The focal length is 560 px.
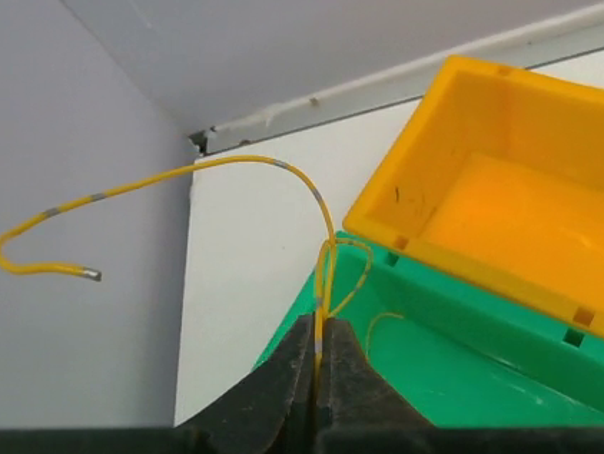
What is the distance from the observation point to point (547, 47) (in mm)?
397

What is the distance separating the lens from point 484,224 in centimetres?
33.8

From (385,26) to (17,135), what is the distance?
254 millimetres

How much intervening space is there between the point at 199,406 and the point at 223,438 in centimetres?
30.3

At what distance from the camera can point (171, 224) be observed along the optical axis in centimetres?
44.4

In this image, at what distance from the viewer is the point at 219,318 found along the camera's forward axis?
0.38 meters

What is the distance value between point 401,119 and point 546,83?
0.14m

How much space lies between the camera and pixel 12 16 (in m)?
0.34

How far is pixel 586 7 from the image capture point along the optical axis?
15.61 inches

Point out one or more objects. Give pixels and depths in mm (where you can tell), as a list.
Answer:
- thin yellow wire (248, 159)
- green plastic bin (500, 308): 235 mm
- orange plastic bin (457, 143): 340 mm

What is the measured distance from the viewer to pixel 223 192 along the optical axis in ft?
1.44

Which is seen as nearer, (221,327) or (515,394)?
(515,394)

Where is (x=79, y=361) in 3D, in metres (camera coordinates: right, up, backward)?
(-0.125, -0.076, -0.320)

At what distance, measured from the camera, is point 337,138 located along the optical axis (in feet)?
1.39

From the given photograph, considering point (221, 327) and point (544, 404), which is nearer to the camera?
point (544, 404)

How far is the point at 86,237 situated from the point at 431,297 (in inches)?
8.48

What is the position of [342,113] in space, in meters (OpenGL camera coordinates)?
(0.033, 0.089, -0.452)

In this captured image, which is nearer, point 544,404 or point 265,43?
point 544,404
